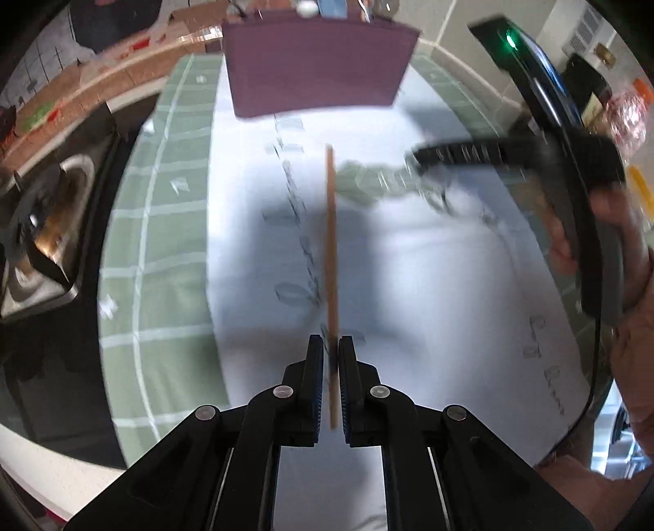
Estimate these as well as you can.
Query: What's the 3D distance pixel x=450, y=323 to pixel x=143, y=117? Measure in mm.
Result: 374 millimetres.
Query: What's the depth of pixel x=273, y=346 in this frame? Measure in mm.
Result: 135 millimetres.
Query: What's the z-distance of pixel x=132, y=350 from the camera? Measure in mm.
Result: 106 millimetres.
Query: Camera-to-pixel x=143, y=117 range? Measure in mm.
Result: 190 millimetres.
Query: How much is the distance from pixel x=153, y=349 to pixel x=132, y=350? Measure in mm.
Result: 14 millimetres.
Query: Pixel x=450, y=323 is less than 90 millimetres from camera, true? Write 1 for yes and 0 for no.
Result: 0
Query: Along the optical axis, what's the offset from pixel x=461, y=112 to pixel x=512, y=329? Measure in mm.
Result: -97 millimetres.
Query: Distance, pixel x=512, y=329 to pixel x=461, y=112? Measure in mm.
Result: 286 millimetres.
